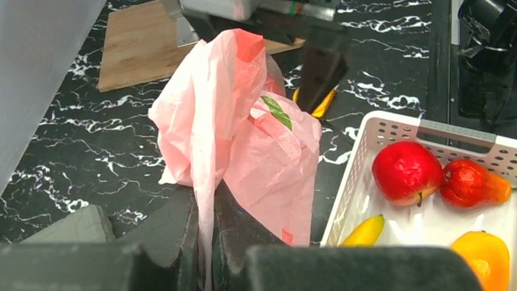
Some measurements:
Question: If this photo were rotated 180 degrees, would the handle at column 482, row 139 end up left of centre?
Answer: yes

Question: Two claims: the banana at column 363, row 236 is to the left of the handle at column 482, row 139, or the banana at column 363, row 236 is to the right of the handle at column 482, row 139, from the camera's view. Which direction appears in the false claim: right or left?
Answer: right

